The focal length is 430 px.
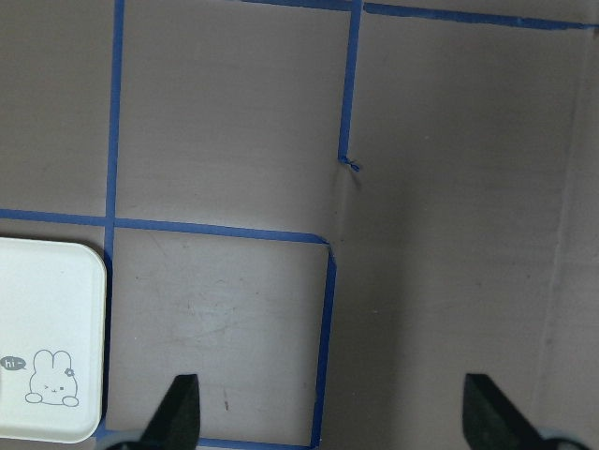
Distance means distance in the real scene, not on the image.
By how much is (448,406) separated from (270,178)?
0.32 m

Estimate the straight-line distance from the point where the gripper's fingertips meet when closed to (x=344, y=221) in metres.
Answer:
0.31

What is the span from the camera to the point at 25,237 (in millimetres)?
466

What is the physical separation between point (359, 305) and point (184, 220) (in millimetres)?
209

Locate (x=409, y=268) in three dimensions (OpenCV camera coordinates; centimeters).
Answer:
(11.6, 4.5, 46.9)

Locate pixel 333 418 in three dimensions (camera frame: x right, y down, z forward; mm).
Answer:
(36, 214, 486)

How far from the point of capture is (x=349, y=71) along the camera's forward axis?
1.471ft

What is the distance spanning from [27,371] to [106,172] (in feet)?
0.78

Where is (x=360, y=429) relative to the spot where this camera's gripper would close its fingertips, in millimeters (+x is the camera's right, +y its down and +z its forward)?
(54, 170, 327)

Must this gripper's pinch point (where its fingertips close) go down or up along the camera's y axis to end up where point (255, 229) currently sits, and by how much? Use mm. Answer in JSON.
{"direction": "up", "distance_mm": 55}

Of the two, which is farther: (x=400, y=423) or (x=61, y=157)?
(x=400, y=423)

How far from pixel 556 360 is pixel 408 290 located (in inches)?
7.26

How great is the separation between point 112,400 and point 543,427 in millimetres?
484

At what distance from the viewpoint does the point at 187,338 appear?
1.563 feet

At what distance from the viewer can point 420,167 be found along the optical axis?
458 millimetres

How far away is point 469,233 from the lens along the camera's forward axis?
46.5cm

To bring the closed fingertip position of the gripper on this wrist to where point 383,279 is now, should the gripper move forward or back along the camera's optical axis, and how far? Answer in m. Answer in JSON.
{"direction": "forward", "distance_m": 0.310}

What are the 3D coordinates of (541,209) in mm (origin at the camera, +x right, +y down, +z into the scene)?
(256, -18, 463)

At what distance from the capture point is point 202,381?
481mm

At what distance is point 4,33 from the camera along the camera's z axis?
17.49 inches

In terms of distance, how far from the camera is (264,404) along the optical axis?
19.05 inches

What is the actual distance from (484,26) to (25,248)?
1.755 ft

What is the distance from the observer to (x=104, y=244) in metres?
0.47

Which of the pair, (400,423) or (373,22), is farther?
(400,423)
